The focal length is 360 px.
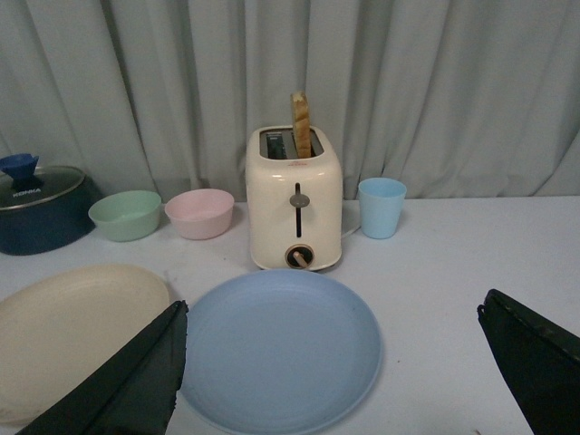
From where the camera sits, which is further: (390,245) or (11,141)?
(11,141)

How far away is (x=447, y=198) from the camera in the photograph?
2.419 ft

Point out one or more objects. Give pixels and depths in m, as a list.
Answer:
- cream plate [72,334]: 0.428 m
- blue plate [280,350]: 0.406 m

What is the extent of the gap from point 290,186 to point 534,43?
456 mm

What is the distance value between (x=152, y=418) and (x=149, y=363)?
0.043 ft

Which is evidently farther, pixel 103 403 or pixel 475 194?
pixel 475 194

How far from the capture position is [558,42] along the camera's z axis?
55.5 cm

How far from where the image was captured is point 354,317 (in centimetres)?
43.5

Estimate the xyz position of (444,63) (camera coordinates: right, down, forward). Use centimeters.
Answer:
(24.6, -25.3, 57.2)

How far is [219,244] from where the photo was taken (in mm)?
603

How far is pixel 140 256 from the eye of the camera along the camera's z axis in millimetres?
578

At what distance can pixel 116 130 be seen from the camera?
24.43 inches

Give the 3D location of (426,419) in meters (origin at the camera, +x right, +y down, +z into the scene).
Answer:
(0.128, 0.185, 0.335)

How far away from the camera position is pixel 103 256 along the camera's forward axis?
57.8 cm

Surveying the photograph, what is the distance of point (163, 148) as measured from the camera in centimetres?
65.2

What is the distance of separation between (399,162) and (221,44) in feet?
1.198

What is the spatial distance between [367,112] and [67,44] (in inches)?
18.90

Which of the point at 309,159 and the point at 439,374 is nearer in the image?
the point at 439,374
